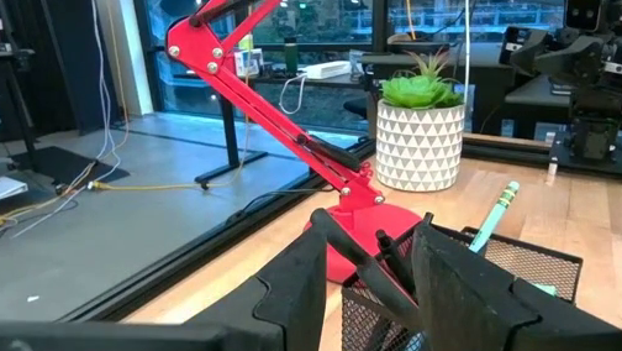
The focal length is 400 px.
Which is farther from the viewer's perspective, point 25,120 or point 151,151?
point 151,151

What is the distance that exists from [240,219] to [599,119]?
1.888 ft

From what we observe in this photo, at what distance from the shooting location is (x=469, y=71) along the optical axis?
0.970 meters

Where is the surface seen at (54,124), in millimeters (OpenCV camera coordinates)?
(-2682, -535, 4258)

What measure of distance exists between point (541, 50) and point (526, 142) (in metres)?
0.315

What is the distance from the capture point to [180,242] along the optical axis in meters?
2.223

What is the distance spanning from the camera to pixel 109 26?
4.451 m

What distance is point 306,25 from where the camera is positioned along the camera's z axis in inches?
135.94

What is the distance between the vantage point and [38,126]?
14.047 ft

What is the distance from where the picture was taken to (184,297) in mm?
388

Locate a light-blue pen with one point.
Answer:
(495, 211)

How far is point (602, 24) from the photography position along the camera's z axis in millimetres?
485

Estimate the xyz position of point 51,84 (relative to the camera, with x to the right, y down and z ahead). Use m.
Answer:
(-2.626, -0.916, 4.112)

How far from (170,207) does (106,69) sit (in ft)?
8.631

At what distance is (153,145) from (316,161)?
3942 mm

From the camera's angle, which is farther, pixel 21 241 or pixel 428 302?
pixel 21 241

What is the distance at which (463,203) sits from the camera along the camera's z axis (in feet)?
1.822

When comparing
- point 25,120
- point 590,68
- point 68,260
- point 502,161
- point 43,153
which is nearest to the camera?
point 590,68
